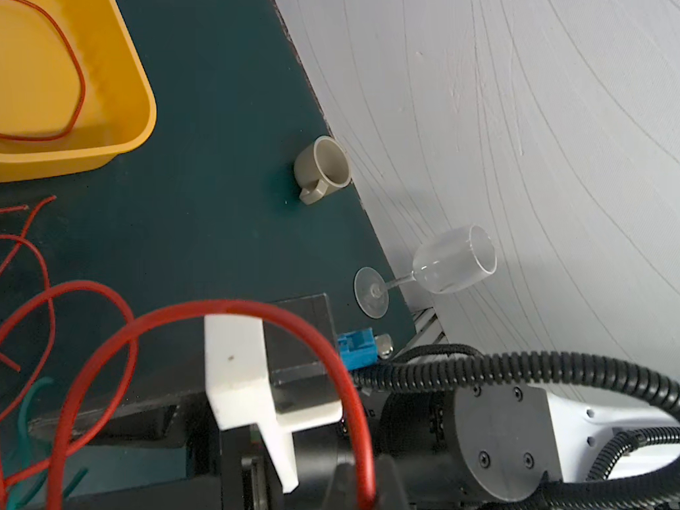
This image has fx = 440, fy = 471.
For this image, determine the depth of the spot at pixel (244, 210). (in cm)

~50.3 centimetres.

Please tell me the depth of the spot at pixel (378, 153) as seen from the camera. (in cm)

~69.4 centimetres.

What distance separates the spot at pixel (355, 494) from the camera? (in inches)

~3.4 inches.

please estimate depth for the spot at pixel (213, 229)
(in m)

~0.467 metres.

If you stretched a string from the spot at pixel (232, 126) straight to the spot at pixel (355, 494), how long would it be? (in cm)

~49.7 centimetres.

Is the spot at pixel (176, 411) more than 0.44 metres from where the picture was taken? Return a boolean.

False

